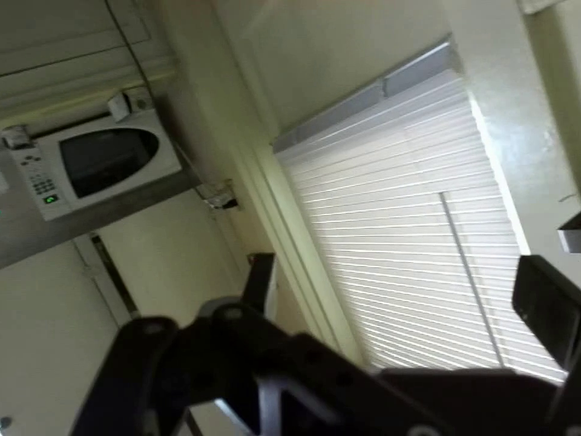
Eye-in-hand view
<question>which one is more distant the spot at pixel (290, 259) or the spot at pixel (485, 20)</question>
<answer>Farther: the spot at pixel (290, 259)</answer>
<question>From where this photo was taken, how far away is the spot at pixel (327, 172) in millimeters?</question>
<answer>The camera is 1044mm from the spot at pixel (327, 172).</answer>
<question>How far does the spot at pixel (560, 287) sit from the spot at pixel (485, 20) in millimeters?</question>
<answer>Just about 428mm.</answer>
